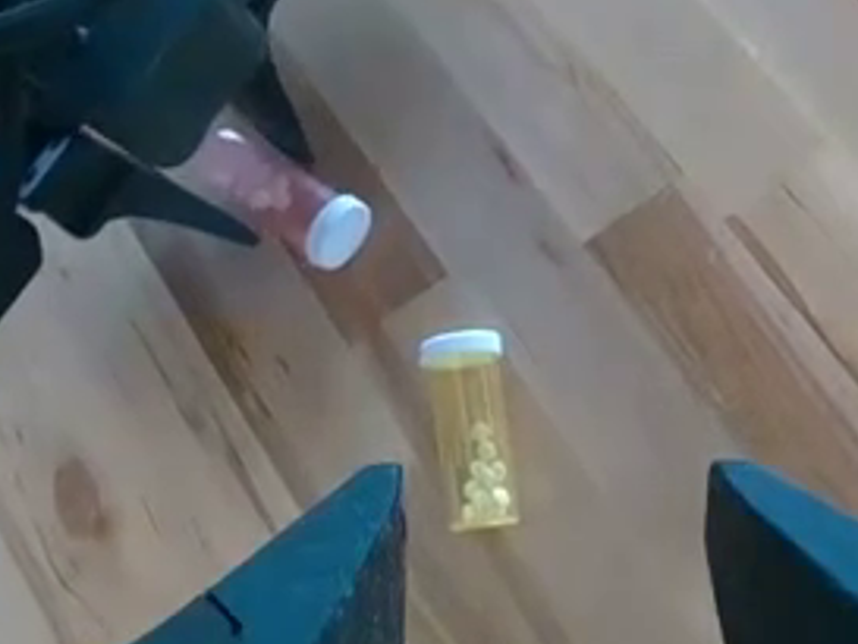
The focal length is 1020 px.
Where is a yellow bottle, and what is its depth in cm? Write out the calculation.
Position in the image: (463, 428)
Opposite edges: (459, 331), (478, 528)
Span in the image = √((478 − 459)² + (528 − 331)²) = 198 px
True span ≈ 6.5 cm
Distance from the camera = focal length × true span ÷ span in the image = 1020 × 6.5 ÷ 198 = 33.5 cm
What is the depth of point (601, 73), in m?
0.372
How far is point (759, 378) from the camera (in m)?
0.337
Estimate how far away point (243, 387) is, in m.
0.359
